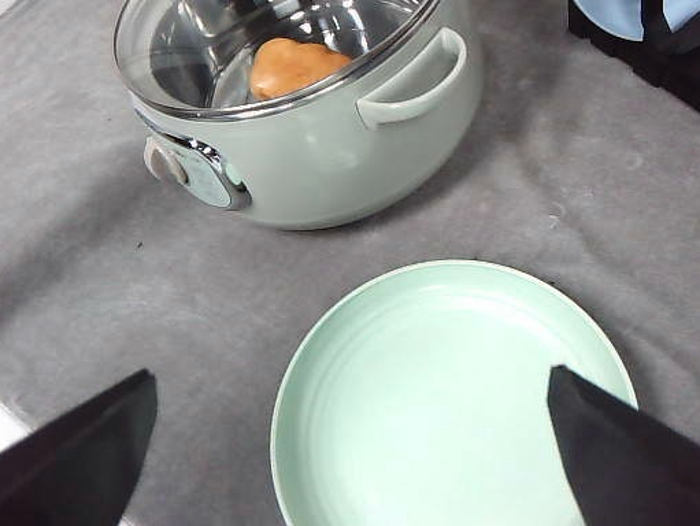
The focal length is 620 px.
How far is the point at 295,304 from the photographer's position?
440mm

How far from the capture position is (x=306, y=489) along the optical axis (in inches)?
14.04

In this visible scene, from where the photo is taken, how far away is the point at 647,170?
1.351 feet

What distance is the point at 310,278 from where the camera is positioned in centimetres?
44.8

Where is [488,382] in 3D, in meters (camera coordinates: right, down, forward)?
(0.081, 0.070, 0.365)

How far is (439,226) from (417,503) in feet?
0.606

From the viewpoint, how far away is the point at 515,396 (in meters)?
0.355

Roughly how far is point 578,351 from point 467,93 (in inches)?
6.86

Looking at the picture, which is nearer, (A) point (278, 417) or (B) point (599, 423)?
(B) point (599, 423)

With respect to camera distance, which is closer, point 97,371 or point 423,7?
point 423,7

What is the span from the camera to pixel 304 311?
0.435 metres

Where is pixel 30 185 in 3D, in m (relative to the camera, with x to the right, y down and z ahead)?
(-0.309, -0.075, 0.602)

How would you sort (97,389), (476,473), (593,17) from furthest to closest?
(97,389) > (593,17) > (476,473)

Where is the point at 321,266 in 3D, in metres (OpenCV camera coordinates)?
(-0.021, 0.002, 0.450)

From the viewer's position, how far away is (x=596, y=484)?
10.7 cm

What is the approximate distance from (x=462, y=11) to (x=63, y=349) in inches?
14.97

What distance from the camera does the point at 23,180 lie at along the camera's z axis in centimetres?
60.9

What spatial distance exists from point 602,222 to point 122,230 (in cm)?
38.1

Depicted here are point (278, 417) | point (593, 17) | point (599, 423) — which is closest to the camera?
point (599, 423)

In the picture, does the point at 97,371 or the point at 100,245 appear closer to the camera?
the point at 97,371

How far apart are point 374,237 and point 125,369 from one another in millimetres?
205

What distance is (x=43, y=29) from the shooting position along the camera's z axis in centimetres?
75.8

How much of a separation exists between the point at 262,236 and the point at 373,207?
102 mm
